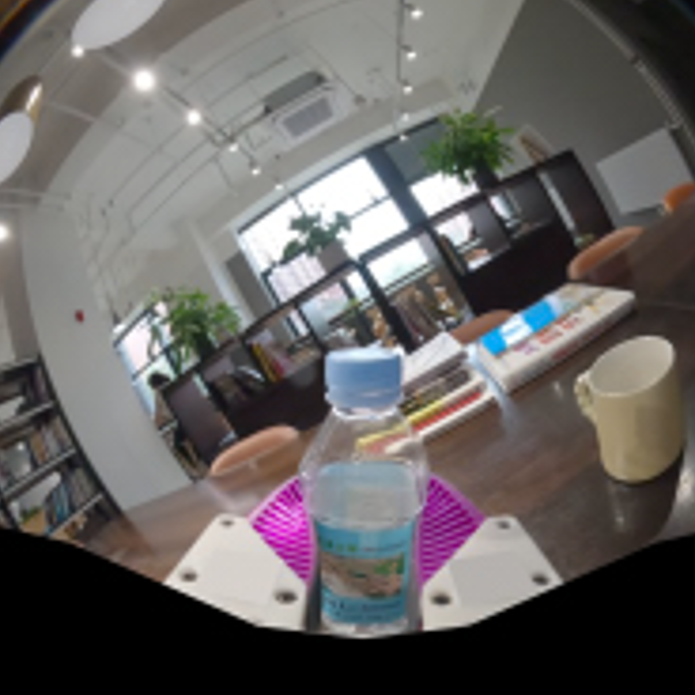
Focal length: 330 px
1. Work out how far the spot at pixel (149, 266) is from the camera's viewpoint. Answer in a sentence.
The range from the camera to the spot at pixel (149, 266) is 576.8 centimetres.
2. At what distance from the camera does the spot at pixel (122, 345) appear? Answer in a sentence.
The estimated depth of the spot at pixel (122, 345) from the camera is 607.1 centimetres.
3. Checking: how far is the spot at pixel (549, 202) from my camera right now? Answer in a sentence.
Along the camera's viewing axis, the spot at pixel (549, 202) is 144.9 centimetres out.
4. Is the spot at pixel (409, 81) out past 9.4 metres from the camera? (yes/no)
No
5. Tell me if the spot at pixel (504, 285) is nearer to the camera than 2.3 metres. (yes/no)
Yes
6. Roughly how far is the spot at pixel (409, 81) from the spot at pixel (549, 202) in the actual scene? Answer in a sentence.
A string stretched from the spot at pixel (409, 81) to the spot at pixel (549, 202) would measure 465.5 centimetres.
